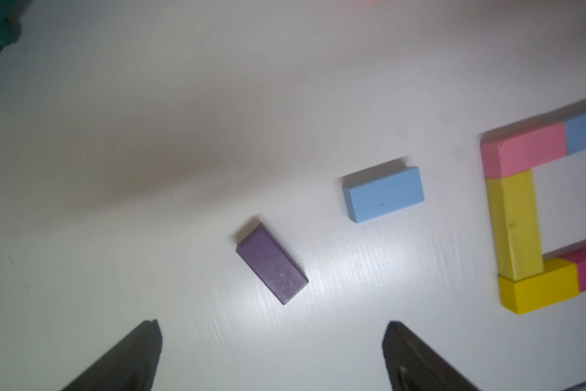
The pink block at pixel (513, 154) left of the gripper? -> no
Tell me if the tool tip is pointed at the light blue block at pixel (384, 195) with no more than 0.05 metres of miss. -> no
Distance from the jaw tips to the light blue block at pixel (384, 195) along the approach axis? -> Roughly 10.6 centimetres.
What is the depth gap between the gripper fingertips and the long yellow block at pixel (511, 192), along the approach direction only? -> Roughly 11.6 centimetres ahead of the tips.
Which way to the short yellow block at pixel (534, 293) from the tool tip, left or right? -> It's right for the short yellow block at pixel (534, 293).
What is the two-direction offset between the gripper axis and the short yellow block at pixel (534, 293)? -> The sideways and vertical offset from the gripper's axis to the short yellow block at pixel (534, 293) is 23.5 centimetres right and 7.4 centimetres down.
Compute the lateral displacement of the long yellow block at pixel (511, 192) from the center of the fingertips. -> About 20.2 centimetres right, I think.
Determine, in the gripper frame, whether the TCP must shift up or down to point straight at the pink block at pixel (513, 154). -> To aim directly at the pink block at pixel (513, 154), the end effector must shift, in its own frame, up.
